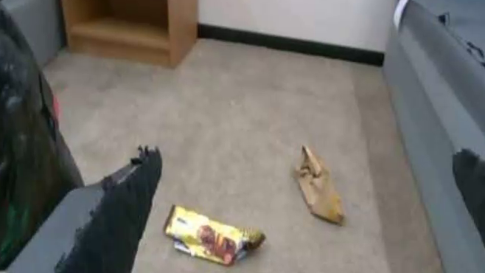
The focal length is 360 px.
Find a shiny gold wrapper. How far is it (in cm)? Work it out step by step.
Location: (199, 237)
Edges: (165, 224), (250, 250)
Span in pixels = sqrt((250 - 165)^2 + (250 - 224)^2) = 89 px
Real span: about 17.9 cm
Distance = focal length * real span / span in pixels = 360 * 17.9 / 89 = 72.4 cm
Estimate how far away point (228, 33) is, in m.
1.578
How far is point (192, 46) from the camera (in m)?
1.492
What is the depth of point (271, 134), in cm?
106.3
